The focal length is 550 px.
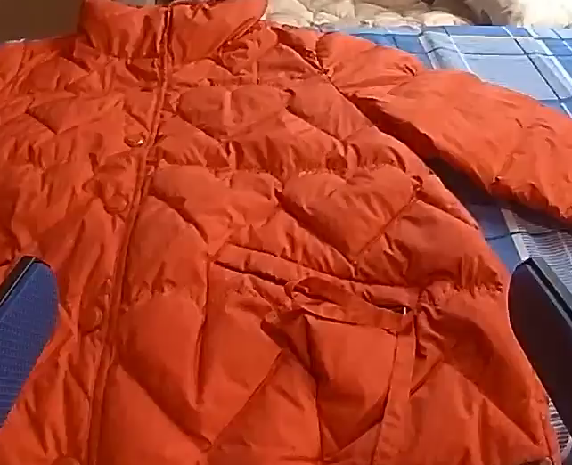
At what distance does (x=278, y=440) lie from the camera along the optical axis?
0.27 meters

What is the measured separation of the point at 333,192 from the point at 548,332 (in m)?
0.31

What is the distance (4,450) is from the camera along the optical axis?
252 mm

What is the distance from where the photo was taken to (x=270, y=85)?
0.52 metres

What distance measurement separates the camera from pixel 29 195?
0.39m

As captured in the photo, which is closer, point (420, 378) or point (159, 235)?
point (420, 378)

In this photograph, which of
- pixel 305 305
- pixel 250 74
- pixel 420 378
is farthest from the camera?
pixel 250 74

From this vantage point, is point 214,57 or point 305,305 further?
point 214,57

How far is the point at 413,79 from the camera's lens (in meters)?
0.52

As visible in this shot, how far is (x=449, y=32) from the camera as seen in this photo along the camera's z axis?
668 millimetres

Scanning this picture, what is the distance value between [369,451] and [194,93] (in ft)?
1.22

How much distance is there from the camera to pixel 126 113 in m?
0.48

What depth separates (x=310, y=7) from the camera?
991 mm

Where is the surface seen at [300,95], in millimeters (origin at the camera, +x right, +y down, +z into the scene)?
(14, -127, 501)

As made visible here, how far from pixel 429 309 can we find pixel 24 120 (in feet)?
1.26

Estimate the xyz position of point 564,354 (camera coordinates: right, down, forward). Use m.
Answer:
(0.052, 0.025, 0.093)

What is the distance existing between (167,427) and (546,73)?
57.0cm

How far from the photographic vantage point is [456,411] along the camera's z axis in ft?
0.87

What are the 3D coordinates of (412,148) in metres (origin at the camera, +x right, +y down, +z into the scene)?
(0.108, -0.070, 0.458)

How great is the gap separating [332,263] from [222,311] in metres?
0.08

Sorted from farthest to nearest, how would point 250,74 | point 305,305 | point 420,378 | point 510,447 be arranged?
point 250,74 → point 305,305 → point 420,378 → point 510,447

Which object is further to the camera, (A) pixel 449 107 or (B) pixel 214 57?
(B) pixel 214 57

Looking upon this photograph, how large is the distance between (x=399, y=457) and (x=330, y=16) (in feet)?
2.89
